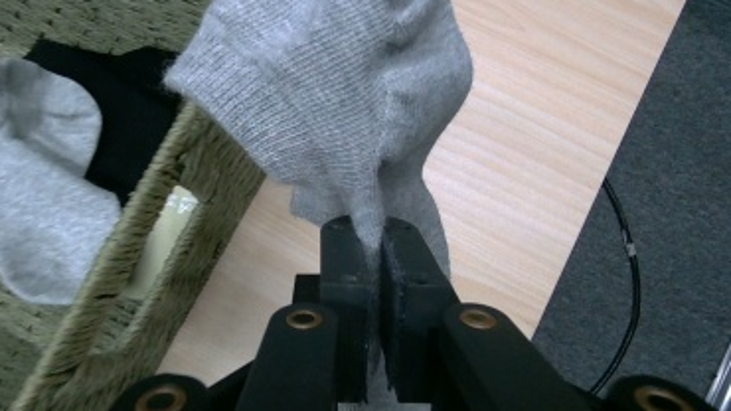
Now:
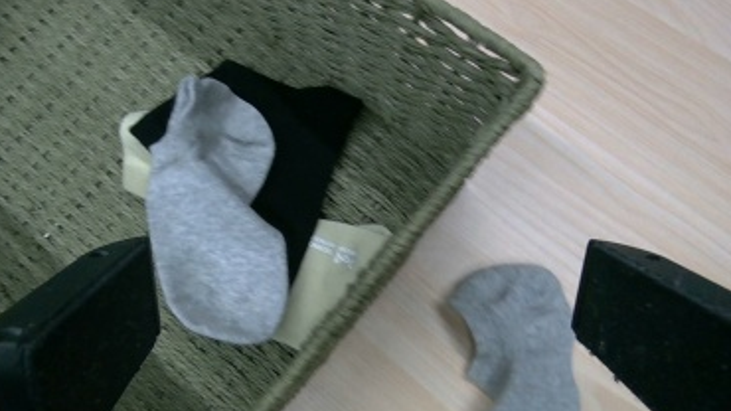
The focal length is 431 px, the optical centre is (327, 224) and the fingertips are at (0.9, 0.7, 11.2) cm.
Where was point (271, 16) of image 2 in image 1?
out of view
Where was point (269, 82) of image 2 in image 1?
[90, 54]
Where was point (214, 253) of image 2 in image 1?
[54, 228]
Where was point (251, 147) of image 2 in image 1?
[77, 119]
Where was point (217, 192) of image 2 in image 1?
[37, 166]
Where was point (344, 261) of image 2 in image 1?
[187, 209]
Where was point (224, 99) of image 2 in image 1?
[36, 77]
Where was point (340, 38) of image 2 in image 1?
out of view
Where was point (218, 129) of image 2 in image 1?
[36, 108]
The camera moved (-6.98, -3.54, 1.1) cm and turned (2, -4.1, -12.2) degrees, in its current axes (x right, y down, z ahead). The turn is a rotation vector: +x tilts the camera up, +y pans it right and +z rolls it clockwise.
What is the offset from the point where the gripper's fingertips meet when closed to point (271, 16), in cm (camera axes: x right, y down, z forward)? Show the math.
Match in image 1: out of view, so can't triangulate
Depth ≈ 27.7 cm
Right of the camera = (x - centre x) * depth / focal length = (271 - 327) * 27.7 / 431 = -3.6 cm
Down from the camera = (y - centre y) * depth / focal length = (16 - 224) * 27.7 / 431 = -13.4 cm
Offset = (right, down, depth) - fingertips = (-3.6, -13.4, 27.7) - (0.9, 0.7, 11.2) = (-4.5, -14.1, 16.5) cm
Between the fingers? no
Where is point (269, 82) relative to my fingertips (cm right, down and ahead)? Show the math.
Match in image 1: (90, 54)
Lens distortion: small
Without the rotation = (90, 54) rotated by (-2, 4.1, 12.2) degrees = (169, 36)
Disparity in x = 169 - 269 = -100 px
Pixels from centre = 169 - 327 = -158 px
Depth = (focal length * move right - pixels from centre * move ahead) / disparity = (431 * (-6.98) - (-158) * 1.1) / (-100) = (-3008.38 - (-173.8)) / (-100) = -2834.58 / (-100) = 28.3 cm
Right of the camera = (x - centre x) * depth / focal length = (269 - 327) * 28.3 / 431 = -3.8 cm
Down from the camera = (y - centre y) * depth / focal length = (82 - 224) * 28.3 / 431 = -9.3 cm
Offset = (right, down, depth) - fingertips = (-3.8, -9.3, 28.3) - (0.9, 0.7, 11.2) = (-4.7, -10.0, 17.1) cm
Between the fingers? no
